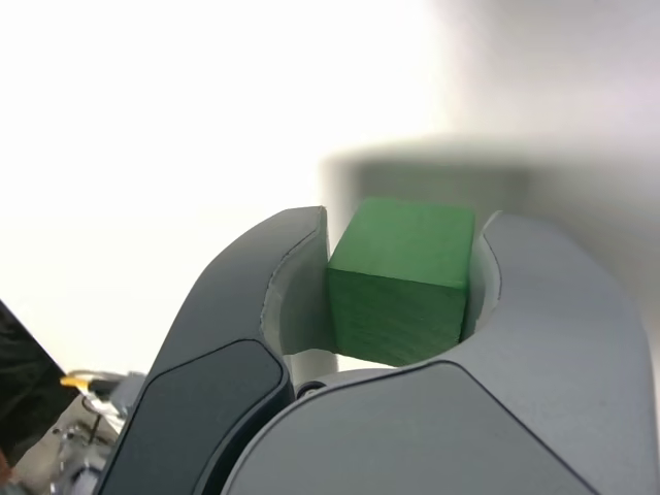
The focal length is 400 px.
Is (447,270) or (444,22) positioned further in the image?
(444,22)

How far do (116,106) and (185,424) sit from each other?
174mm

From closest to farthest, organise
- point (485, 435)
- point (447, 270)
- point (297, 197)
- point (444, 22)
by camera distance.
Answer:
point (485, 435), point (447, 270), point (444, 22), point (297, 197)

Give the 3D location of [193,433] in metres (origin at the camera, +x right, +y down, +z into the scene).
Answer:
(-0.020, 0.028, 0.061)

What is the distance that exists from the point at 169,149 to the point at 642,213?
0.201 meters

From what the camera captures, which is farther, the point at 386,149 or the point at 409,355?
the point at 386,149

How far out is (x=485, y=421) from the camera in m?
0.054

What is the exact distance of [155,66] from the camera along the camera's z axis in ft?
0.551

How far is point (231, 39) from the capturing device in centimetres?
15.1

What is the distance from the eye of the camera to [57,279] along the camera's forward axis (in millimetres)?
305

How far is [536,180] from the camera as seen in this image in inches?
5.93

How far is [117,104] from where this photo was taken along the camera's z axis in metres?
0.186

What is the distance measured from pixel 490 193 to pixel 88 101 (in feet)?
0.615

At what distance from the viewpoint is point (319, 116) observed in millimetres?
161

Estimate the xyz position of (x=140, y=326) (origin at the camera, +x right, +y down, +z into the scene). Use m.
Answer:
(-0.144, 0.061, 0.311)

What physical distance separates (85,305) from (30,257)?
5.3 cm

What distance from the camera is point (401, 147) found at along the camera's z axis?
0.521 ft

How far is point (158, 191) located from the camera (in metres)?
0.215

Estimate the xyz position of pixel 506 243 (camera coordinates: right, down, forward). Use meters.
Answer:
(0.039, -0.001, 0.087)

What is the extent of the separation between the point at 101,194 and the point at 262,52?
0.451ft

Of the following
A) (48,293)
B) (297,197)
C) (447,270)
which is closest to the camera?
(447,270)

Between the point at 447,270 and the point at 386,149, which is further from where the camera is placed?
the point at 386,149

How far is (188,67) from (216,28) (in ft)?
0.072
